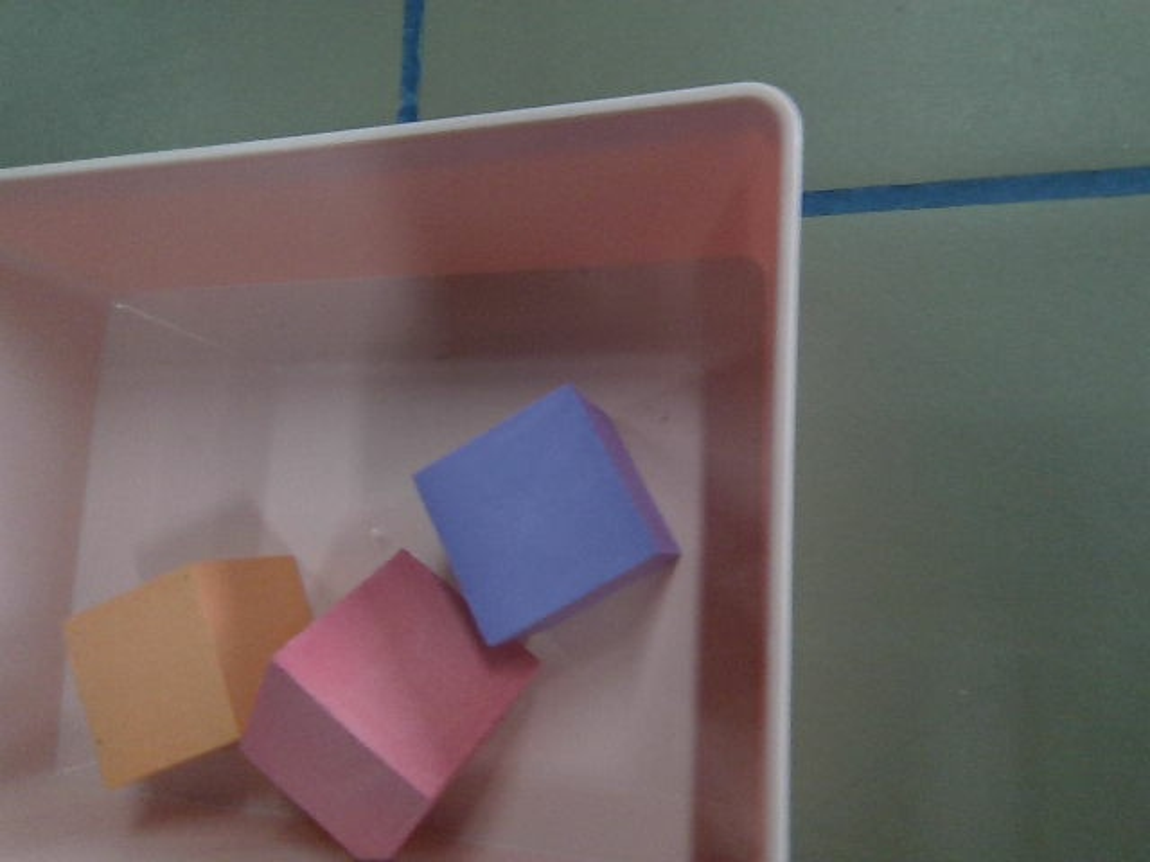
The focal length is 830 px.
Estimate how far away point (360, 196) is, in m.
0.285
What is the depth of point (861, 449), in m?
0.299
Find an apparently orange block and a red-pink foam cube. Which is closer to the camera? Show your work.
Apparently orange block: at (169, 656), depth ≈ 28.6 cm
Red-pink foam cube: at (378, 701), depth ≈ 24.9 cm
Compare the depths: 24.9 < 28.6
Closer to the camera: red-pink foam cube
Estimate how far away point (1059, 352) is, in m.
0.288
